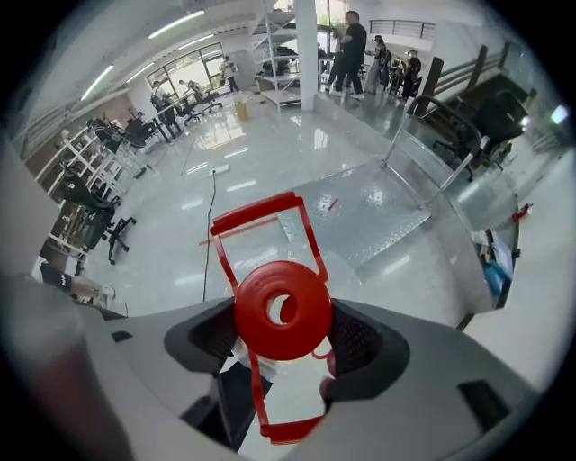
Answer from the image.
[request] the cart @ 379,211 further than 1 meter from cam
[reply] nope
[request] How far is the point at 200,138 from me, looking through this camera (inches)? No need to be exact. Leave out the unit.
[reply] 76
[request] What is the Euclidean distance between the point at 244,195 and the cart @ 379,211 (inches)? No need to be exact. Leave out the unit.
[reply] 42
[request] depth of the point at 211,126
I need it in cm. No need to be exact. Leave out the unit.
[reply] 213
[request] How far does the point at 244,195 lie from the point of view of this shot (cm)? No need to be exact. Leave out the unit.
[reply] 115
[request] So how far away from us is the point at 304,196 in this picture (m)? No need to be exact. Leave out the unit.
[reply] 0.85
